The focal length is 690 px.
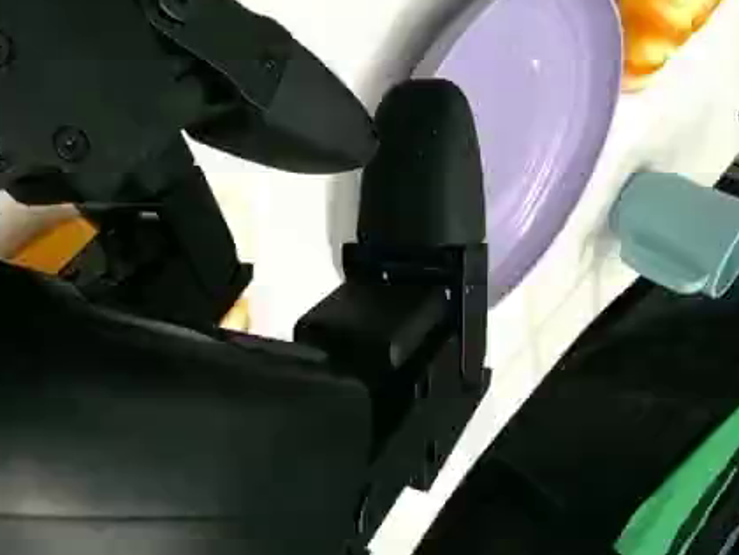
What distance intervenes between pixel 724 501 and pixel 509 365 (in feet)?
3.15

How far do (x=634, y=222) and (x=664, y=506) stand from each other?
565mm

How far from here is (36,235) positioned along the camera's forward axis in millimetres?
218

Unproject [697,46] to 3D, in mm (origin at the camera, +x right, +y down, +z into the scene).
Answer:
(256, -180, 521)

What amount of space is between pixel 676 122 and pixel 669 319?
1.861 ft

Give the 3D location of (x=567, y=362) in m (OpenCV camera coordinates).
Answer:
(0.302, 0.128, 1.055)

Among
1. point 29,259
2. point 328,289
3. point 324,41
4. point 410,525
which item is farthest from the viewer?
point 410,525

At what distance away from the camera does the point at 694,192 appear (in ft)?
1.71

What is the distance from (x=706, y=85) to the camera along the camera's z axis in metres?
0.57

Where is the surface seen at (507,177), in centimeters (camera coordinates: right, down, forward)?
(8.0, -5.8, 39.6)

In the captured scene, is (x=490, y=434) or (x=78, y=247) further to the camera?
(x=490, y=434)

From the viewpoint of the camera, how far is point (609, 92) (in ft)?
1.28

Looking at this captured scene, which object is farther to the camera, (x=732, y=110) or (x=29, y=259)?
(x=732, y=110)

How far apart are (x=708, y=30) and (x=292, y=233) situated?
1.354 ft

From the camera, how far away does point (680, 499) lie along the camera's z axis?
978mm

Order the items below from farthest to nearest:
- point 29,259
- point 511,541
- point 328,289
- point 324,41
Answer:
1. point 511,541
2. point 328,289
3. point 324,41
4. point 29,259

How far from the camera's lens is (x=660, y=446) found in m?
0.95

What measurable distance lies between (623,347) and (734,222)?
0.58 meters

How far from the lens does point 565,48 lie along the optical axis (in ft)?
1.20

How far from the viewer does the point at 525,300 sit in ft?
1.69

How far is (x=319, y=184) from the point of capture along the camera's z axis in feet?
0.96

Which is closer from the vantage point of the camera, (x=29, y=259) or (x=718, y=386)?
(x=29, y=259)

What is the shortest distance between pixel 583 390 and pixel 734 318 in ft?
0.85
